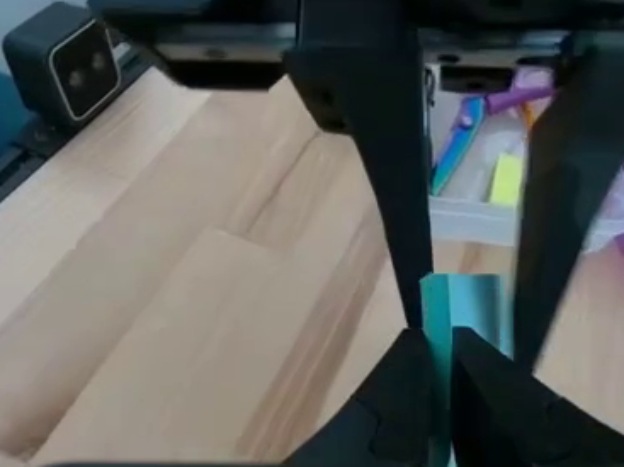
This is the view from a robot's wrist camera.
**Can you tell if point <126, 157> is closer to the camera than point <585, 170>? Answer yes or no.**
No.

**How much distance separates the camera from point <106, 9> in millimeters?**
126 mm.

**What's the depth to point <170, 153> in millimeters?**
317 mm.

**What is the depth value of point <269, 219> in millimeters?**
296 mm.

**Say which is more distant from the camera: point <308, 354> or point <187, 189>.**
Point <187, 189>.

